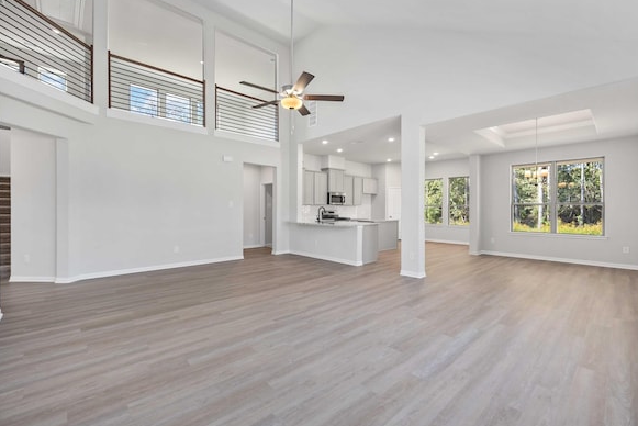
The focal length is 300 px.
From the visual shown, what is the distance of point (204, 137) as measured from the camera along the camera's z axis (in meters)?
6.43

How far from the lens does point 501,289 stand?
4330 mm

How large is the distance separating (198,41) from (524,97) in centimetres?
685

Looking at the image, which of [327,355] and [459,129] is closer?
[327,355]

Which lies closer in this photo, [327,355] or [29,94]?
[327,355]

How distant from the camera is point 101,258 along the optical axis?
5262 millimetres

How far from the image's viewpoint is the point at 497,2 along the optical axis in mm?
3070

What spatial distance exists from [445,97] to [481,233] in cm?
474

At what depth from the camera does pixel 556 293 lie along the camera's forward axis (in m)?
4.10

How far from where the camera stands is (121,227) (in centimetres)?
545

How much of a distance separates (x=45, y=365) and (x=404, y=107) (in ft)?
17.7

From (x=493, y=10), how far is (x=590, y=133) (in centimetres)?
420

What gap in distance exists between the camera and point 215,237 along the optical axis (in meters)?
6.66

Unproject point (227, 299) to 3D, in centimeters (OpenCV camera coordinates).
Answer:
(-117, 112, 397)

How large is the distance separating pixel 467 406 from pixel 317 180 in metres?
7.27

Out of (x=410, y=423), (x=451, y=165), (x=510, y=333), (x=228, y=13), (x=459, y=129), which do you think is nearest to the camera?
(x=410, y=423)

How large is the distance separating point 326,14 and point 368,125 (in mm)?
2326

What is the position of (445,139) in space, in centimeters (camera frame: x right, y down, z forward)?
(268, -154, 621)

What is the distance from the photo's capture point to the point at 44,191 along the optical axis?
491 cm

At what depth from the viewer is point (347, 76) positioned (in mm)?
6099

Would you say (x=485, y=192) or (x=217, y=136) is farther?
(x=485, y=192)

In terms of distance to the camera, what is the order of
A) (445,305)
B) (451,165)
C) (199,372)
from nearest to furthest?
(199,372) → (445,305) → (451,165)

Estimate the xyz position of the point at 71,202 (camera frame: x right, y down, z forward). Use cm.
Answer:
(-390, -17, 494)
